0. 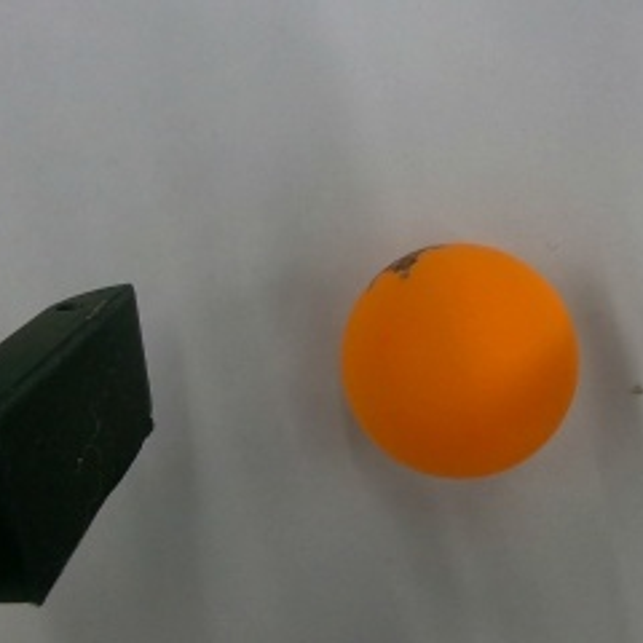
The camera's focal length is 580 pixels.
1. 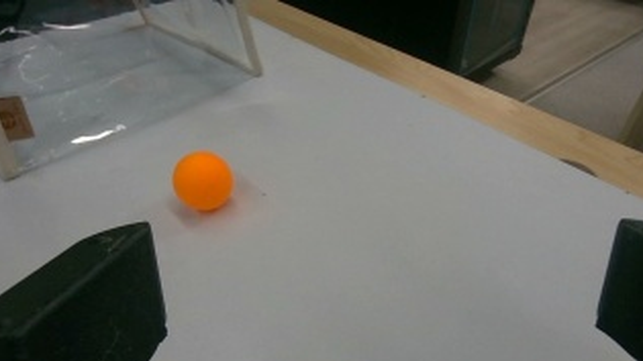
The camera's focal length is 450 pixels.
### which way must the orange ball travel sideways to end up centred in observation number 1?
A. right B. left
A. right

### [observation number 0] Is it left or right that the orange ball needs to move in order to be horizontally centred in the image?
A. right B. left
B. left

